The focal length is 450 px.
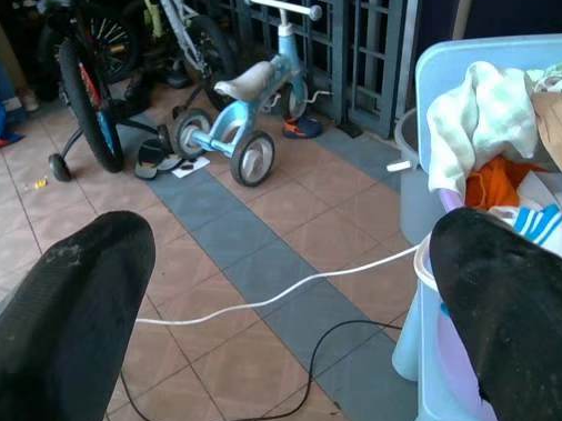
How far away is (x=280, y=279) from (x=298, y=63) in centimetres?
78.2

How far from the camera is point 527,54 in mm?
557

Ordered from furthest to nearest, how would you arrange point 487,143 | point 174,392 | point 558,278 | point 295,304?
point 295,304
point 174,392
point 487,143
point 558,278

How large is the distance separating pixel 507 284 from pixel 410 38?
1.492 meters

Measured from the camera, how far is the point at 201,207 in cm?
135.3

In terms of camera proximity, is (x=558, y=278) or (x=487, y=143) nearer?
(x=558, y=278)

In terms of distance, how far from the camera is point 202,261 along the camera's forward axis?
1.195 m

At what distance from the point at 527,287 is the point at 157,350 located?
1.044m

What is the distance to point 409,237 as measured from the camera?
1172 millimetres

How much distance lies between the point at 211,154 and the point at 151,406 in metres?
0.864

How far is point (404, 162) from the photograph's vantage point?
3.336 ft

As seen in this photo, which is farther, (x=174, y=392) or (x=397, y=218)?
(x=397, y=218)

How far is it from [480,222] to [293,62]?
151.6 centimetres

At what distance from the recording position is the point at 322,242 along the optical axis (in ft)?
3.965

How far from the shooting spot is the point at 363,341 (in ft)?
3.260

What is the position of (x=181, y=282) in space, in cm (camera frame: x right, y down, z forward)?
(-25.4, 18.6, 115.0)

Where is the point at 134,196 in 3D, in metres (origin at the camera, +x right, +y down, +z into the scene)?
(-0.464, -0.045, 1.422)

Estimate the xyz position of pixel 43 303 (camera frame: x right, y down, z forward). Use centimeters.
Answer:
(-3.3, 1.3, 6.2)

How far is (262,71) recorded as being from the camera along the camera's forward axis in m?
1.446

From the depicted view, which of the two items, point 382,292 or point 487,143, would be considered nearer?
point 487,143

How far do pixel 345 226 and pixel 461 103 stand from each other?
0.782 m

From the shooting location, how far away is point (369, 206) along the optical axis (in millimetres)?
1294

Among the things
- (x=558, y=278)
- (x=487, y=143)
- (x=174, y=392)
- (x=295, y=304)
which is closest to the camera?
(x=558, y=278)
